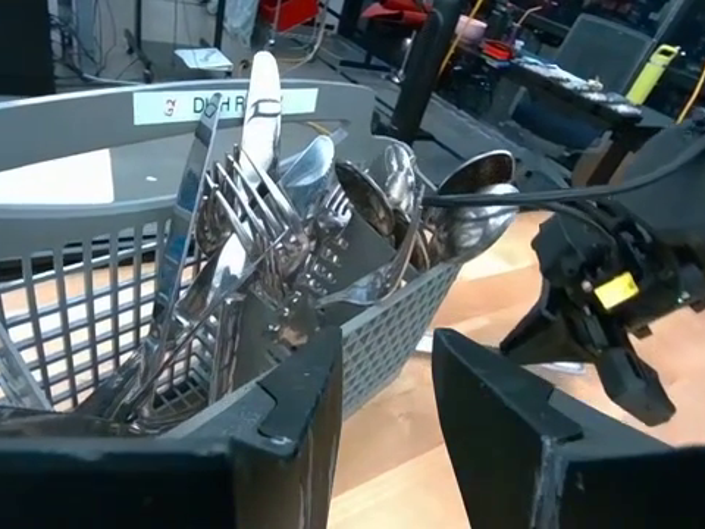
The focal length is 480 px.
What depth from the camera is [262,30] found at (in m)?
3.660

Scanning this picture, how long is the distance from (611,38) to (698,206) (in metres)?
3.341

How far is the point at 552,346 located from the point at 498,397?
1.125 feet

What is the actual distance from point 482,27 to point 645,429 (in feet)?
7.536

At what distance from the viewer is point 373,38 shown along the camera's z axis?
13.892ft

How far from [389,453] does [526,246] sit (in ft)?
1.283

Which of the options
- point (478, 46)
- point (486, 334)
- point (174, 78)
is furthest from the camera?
point (174, 78)

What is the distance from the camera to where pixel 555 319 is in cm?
37.6

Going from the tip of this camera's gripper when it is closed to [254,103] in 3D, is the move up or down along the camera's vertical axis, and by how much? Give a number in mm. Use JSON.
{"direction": "up", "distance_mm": 92}

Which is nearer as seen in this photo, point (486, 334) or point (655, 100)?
point (486, 334)

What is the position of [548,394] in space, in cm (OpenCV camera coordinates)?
(3.0, 2.0, 7.3)

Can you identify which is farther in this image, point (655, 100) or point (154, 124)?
point (655, 100)

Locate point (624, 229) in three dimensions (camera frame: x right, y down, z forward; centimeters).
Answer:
(17.6, -2.2, 31.4)

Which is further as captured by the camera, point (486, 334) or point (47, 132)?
point (486, 334)

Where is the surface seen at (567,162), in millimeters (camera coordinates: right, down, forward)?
(1491, -710, 3364)

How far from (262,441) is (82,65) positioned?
3265mm

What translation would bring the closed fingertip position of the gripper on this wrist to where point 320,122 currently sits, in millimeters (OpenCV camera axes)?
(-23, -99, 153)

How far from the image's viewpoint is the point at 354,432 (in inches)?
12.87

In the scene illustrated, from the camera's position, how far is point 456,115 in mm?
3820

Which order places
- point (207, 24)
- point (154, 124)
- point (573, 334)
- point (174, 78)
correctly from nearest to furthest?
point (154, 124) → point (573, 334) → point (174, 78) → point (207, 24)

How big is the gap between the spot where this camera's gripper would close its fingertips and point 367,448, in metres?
0.234

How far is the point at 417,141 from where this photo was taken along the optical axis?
3403 mm

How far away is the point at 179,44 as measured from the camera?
3241 millimetres

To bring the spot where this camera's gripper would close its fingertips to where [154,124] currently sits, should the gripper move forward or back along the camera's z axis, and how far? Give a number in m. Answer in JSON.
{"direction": "forward", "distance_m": 0.071}

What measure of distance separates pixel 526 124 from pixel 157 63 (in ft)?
7.828

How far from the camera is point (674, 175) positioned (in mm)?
269

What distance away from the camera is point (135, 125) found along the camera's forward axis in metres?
0.175
